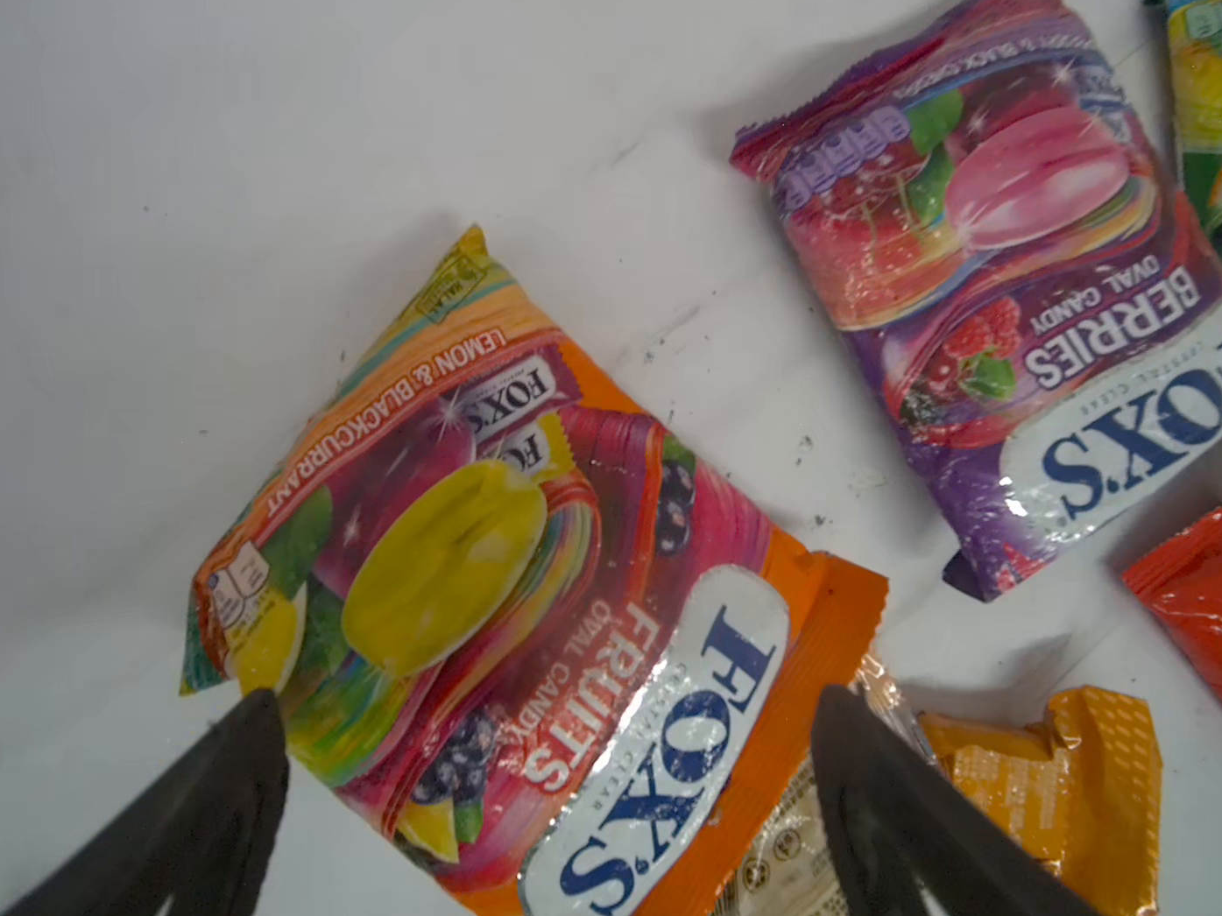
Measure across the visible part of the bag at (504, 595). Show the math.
True size ≈ 14.6 cm
Opposite edges: (301, 438), (774, 804)
Size in the image = sqrt((774 - 301)^2 + (804 - 438)^2) = 598 px
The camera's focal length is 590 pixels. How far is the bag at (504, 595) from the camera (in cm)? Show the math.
Distance = focal length * true size / size in the image = 590 * 14.6 / 598 = 14.4 cm
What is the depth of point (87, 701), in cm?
15.6
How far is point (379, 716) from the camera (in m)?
0.13
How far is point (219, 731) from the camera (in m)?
0.08
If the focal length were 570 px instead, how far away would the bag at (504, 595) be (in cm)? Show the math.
Distance = focal length * true size / size in the image = 570 * 14.6 / 598 = 13.9 cm
